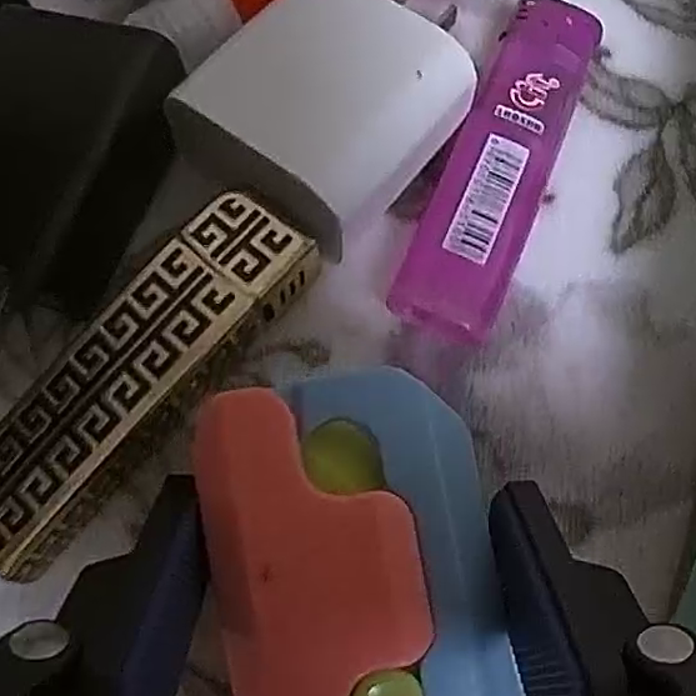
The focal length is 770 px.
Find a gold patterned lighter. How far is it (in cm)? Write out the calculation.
Pixel: (235, 268)
Opposite edges: (79, 335), (172, 421)
Size in the image = √((172 − 79)² + (421 − 335)²) = 127 px
True size ≈ 2.2 cm
Distance = focal length × true size / size in the image = 770 × 2.2 / 127 = 13.3 cm
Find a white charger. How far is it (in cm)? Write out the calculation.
Pixel: (331, 99)
Opposite edges: (245, 187), (409, 10)
Size in the image = √((409 − 245)² + (187 − 10)²) = 241 px
True size ≈ 4.4 cm
Distance = focal length × true size / size in the image = 770 × 4.4 / 241 = 14.1 cm
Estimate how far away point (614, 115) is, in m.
0.156
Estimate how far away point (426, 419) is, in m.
0.113
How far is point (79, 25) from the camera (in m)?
0.132
